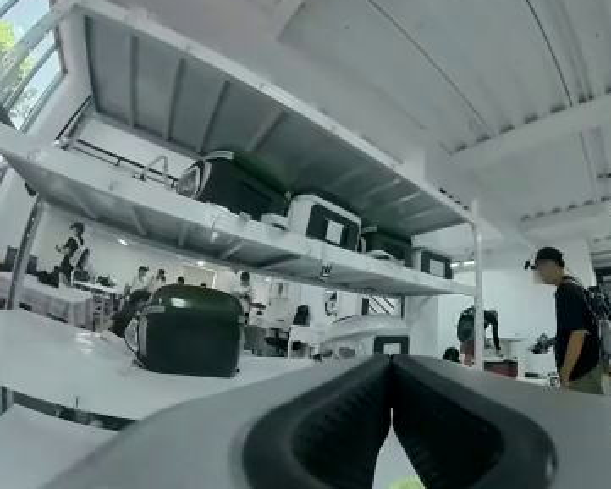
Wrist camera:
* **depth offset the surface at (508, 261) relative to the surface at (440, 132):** 1.8 meters
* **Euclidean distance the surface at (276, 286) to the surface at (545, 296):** 5.4 meters
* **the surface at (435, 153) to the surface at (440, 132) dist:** 0.2 meters
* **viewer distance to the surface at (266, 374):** 0.9 meters
